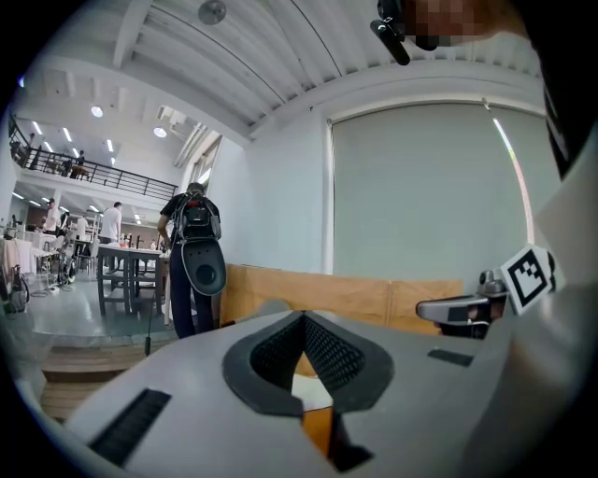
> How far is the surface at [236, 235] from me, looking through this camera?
about 153.7 cm
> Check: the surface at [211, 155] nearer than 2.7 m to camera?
no
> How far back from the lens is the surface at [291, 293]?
about 100.0 cm
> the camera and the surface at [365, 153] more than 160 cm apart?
no
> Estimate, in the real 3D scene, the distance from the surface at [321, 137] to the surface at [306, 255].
about 104.6 cm
